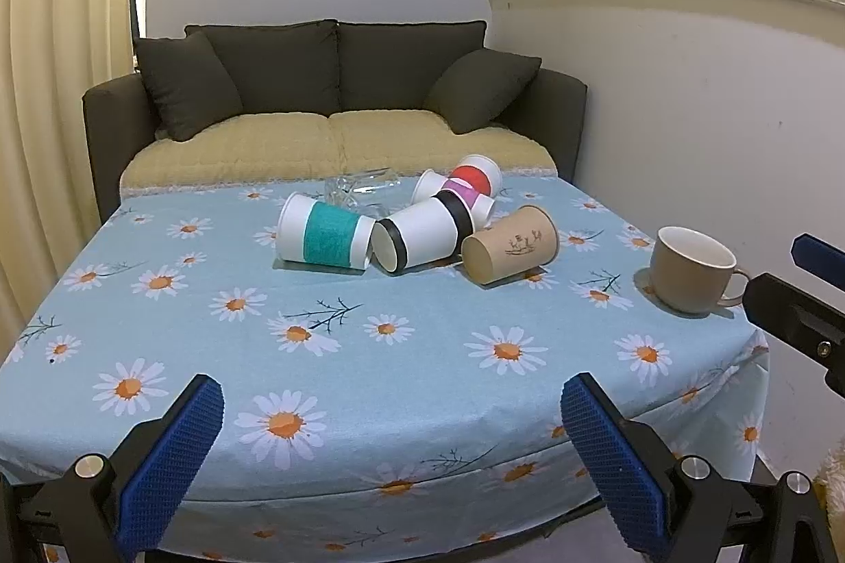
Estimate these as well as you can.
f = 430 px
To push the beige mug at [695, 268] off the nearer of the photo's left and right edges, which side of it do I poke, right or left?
Left
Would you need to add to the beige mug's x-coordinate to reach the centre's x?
No
